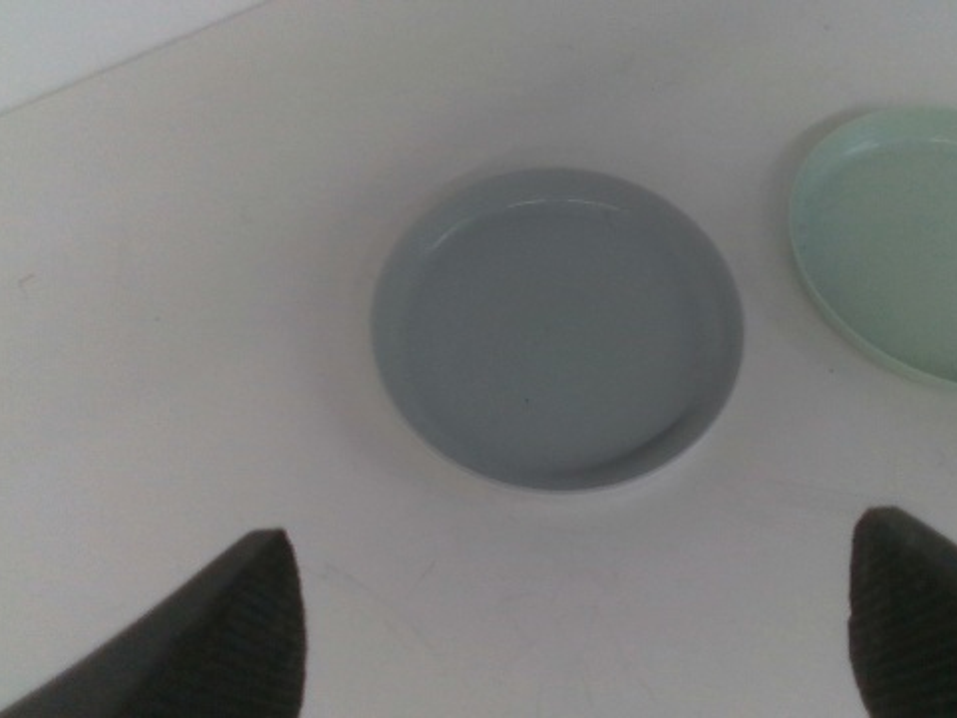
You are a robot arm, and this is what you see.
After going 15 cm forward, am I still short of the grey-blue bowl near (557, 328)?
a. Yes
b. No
a. Yes
